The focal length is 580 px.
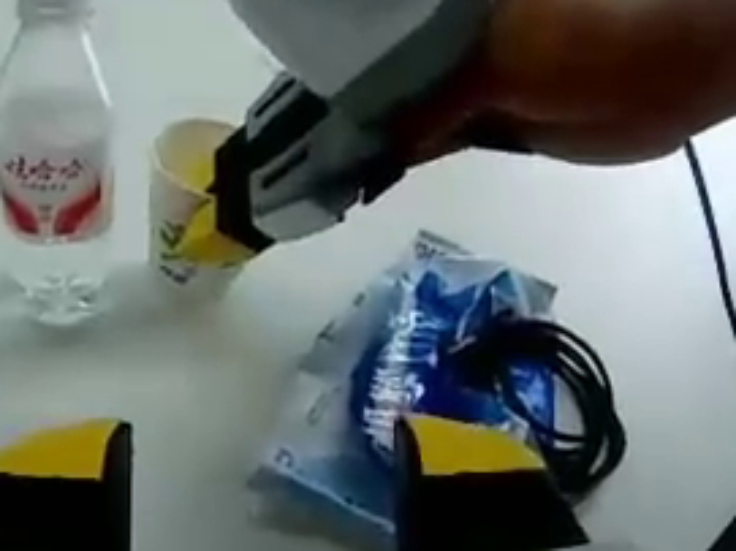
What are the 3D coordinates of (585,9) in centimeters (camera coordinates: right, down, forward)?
(7.0, -7.7, 15.4)

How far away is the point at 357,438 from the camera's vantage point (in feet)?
0.840

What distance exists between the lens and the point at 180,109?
17.80 inches

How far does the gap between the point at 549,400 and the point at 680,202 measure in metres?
0.410

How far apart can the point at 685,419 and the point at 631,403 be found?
1.87 inches

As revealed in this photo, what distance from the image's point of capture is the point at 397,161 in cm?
19.7

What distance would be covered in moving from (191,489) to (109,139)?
153 millimetres

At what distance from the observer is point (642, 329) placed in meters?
0.393

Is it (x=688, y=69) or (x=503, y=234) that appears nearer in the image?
(x=688, y=69)

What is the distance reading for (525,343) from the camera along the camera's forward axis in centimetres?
32.0

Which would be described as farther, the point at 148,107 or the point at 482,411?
the point at 148,107

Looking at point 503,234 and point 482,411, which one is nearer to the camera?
point 482,411

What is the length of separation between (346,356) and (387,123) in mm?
139

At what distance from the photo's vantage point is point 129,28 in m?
0.567

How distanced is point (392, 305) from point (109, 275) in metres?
0.158

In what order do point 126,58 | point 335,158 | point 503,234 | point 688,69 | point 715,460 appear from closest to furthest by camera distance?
point 688,69
point 335,158
point 715,460
point 503,234
point 126,58

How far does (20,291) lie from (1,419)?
3.26 inches

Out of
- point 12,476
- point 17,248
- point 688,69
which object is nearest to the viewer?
point 12,476

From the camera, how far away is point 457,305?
319 mm

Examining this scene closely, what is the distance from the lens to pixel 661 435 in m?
0.317

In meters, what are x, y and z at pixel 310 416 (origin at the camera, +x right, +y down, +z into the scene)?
(-0.024, 0.065, 0.257)

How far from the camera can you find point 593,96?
0.528 ft

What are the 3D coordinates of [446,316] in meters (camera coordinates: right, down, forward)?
(0.043, 0.023, 0.314)
